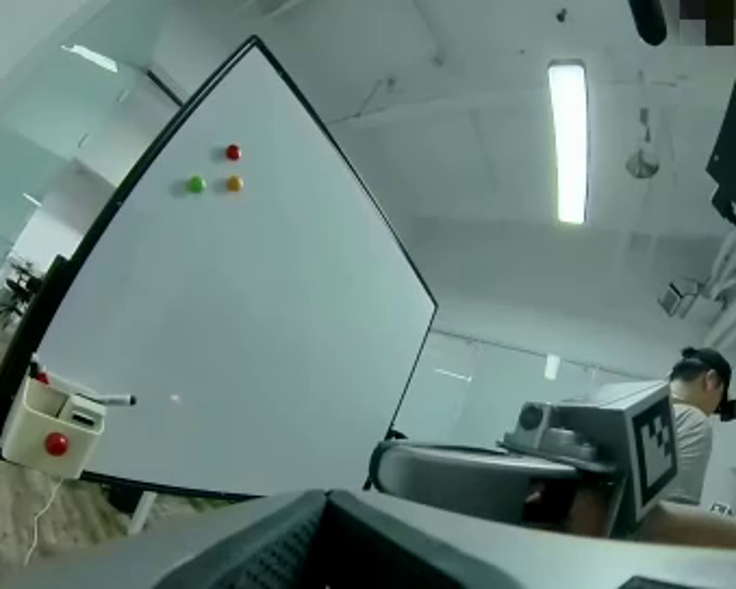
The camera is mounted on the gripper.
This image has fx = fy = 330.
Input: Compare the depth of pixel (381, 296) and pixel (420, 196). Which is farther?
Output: pixel (420, 196)
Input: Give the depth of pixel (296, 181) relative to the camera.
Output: Depth: 2.3 ft.
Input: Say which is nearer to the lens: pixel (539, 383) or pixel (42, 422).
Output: Pixel (42, 422) is closest.
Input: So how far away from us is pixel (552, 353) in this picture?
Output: The camera is 10.4 ft from pixel (552, 353).
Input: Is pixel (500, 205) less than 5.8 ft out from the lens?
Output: No.
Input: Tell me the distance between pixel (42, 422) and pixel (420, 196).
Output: Straight line: 13.3 ft.
